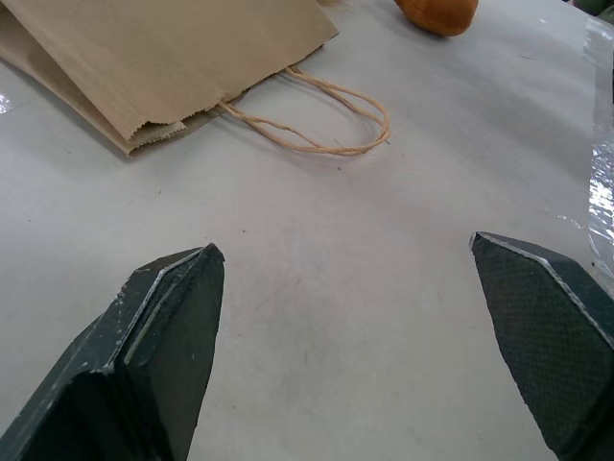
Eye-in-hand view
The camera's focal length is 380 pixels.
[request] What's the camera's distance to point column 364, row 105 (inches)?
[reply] Roughly 10.7 in from the viewpoint.
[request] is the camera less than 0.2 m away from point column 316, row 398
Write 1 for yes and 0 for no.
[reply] 1
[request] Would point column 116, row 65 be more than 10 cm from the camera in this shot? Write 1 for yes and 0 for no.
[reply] 1
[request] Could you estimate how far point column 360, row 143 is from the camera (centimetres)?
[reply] I'd estimate 24.4 cm.
